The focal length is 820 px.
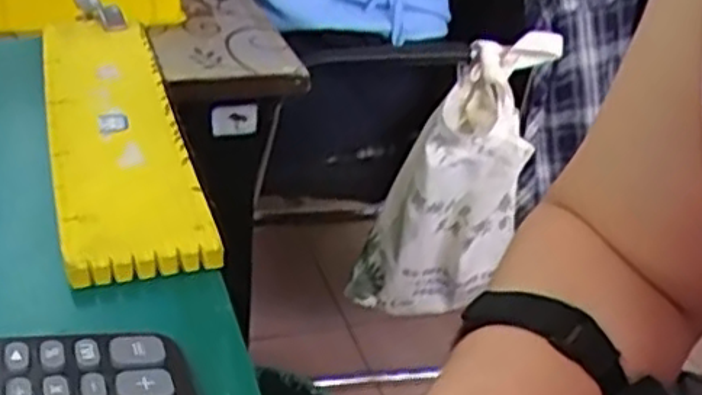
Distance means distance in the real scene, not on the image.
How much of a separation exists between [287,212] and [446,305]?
56.2 centimetres

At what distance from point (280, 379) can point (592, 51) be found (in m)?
0.621

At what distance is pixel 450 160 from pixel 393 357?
61.9cm

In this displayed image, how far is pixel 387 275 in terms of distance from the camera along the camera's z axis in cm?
125.5

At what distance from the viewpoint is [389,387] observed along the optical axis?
56.09 inches

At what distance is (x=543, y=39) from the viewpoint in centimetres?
113.6

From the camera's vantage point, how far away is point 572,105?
120.7 cm

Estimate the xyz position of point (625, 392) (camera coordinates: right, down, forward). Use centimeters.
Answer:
(11.8, 8.4, 35.7)

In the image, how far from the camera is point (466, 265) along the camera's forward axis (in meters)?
1.245

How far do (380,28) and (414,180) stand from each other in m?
0.217

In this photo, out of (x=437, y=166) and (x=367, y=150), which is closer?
(x=437, y=166)

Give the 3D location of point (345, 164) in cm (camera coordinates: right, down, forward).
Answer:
(-0.8, -4.9, 122.8)

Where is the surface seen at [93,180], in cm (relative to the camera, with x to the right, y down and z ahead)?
(-14.8, -1.0, 46.3)

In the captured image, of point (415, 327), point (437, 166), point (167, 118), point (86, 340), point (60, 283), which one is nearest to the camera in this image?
point (86, 340)

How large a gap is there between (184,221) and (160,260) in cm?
3.1

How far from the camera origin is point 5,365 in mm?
308

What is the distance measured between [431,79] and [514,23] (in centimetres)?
27.9

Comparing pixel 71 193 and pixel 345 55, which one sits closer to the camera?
pixel 71 193

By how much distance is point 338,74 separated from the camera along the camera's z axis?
113.5cm

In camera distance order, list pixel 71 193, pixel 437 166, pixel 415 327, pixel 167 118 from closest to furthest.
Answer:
pixel 71 193 < pixel 167 118 < pixel 437 166 < pixel 415 327

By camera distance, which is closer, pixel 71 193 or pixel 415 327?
pixel 71 193

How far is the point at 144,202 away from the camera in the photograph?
1.447 feet

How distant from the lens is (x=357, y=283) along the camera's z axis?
129.0cm
